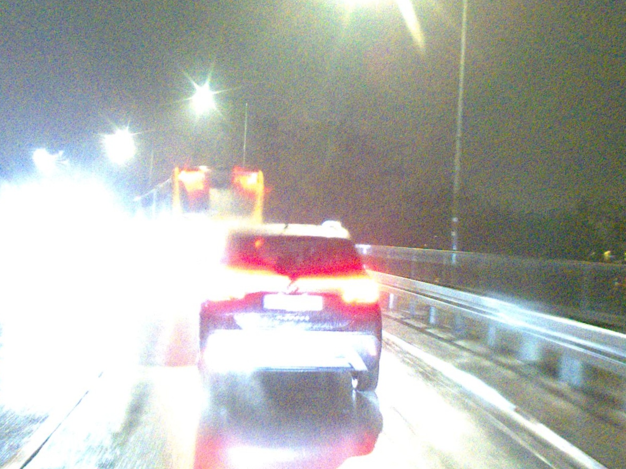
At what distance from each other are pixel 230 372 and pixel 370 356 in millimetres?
1158

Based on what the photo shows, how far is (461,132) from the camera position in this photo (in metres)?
21.6

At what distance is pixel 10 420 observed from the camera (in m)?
6.80

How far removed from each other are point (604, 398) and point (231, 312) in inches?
131

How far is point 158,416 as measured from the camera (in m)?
6.95

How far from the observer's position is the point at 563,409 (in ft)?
23.2

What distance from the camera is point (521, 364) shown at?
9236 mm

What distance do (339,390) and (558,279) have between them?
9.27 m

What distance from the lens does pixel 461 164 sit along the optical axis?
2162 cm

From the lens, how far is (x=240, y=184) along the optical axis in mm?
22668

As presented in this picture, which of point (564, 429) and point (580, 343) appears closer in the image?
point (564, 429)

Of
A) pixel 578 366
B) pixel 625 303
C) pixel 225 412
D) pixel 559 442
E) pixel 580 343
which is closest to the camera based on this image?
pixel 559 442

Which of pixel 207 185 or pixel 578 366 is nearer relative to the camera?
pixel 578 366

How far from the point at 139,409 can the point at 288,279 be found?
1665 millimetres

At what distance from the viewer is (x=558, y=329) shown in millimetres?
7856

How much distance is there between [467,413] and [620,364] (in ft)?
4.35

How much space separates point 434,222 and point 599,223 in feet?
54.3

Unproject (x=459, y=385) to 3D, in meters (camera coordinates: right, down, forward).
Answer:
(1.32, 1.30, 7.71)

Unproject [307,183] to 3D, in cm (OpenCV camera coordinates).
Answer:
(-4, -40, 703)

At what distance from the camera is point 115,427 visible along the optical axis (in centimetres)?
653

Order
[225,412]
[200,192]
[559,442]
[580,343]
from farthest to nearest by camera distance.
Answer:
[200,192]
[580,343]
[225,412]
[559,442]

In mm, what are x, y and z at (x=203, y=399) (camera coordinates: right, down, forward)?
(-888, 1277, 6936)

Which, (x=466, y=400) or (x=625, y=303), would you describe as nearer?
(x=466, y=400)
